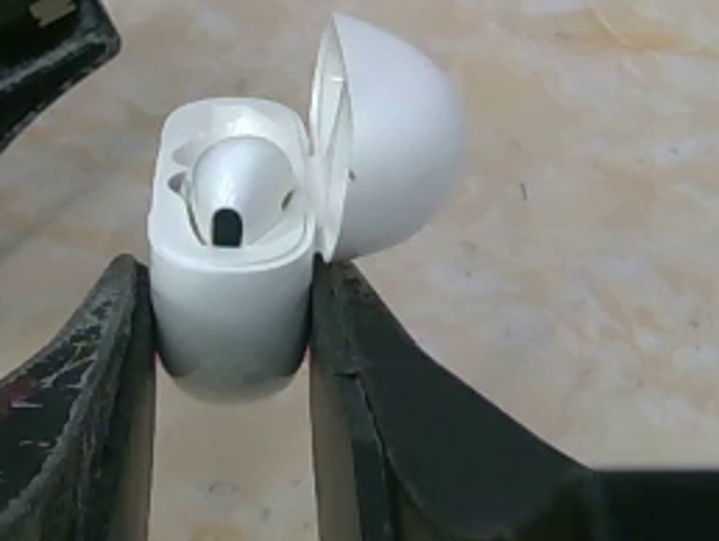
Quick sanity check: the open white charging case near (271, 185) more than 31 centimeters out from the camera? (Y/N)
N
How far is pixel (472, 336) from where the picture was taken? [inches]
Around 12.8 inches.
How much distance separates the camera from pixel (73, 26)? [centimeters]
I'd say 24.0 centimeters.
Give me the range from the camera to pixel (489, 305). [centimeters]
Estimated at 33.2 centimeters.
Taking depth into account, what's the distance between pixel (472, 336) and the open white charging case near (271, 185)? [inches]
About 7.8 inches.
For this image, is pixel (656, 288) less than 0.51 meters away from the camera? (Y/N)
Y
